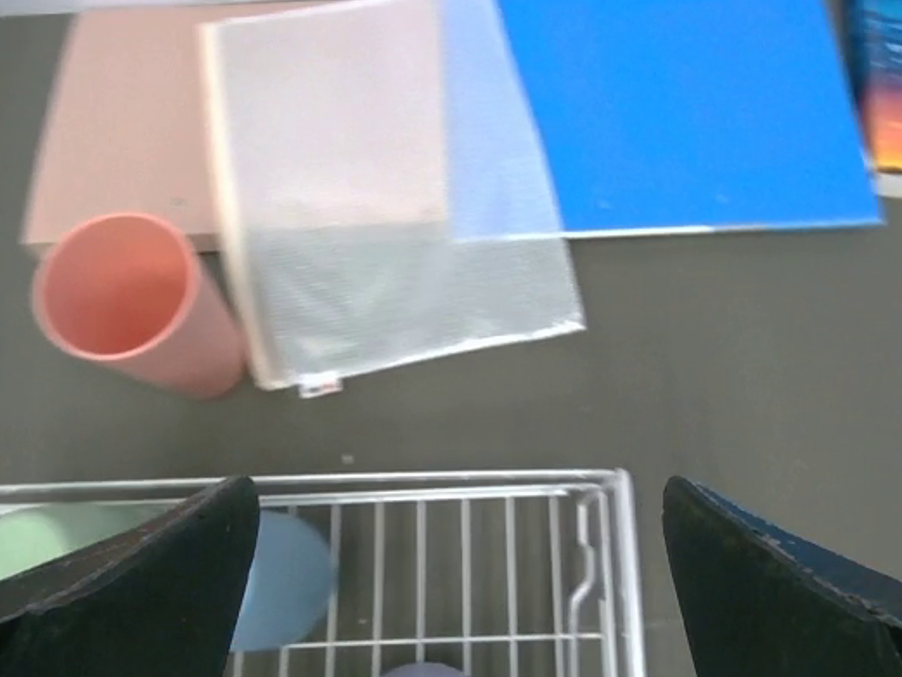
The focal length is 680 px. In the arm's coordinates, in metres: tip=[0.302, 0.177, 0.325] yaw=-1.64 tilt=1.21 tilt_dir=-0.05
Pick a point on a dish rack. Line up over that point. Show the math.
Dish rack: at (494, 575)
Spot straight below the gripper: (479, 588)
Gap right in the image ≈ 0.009 m
Gap up in the image ≈ 0.009 m
Image right, in the arm's axes = (cos(yaw), sin(yaw)) = (cos(-1.64), sin(-1.64)) = (-0.069, -0.998)
Image up, in the arm's axes = (-sin(yaw), cos(yaw)) = (0.998, -0.069)
Move = gap right × image right + gap up × image up = 0.009 × (-0.069, -0.998) + 0.009 × (0.998, -0.069) = (0.008, -0.010) m
Target = tip + move = (0.302, 0.177) + (0.008, -0.010) = (0.310, 0.167) m
Distance to move = √(0.008² + (-0.010)²) = 0.013 m
Lined up before the move (within 0.02 m)? 0.013 < 0.02, so yes
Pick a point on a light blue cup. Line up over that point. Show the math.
Light blue cup: at (289, 586)
Spot straight below the gripper: (479, 588)
Gap right in the image ≈ -0.093 m
Gap up in the image ≈ -0.006 m
Image right, in the arm's axes = (cos(yaw), sin(yaw)) = (cos(-1.64), sin(-1.64)) = (-0.069, -0.998)
Image up, in the arm's axes = (-sin(yaw), cos(yaw)) = (0.998, -0.069)
Move = gap right × image right + gap up × image up = -0.093 × (-0.069, -0.998) + (-0.006) × (0.998, -0.069) = (0.000, 0.093) m
Target = tip + move = (0.302, 0.177) + (0.000, 0.093) = (0.302, 0.270) m
Distance to move = √(0.000² + 0.093²) = 0.093 m
Lined up before the move (within 0.02 m)? 0.093 ≥ 0.02, so no
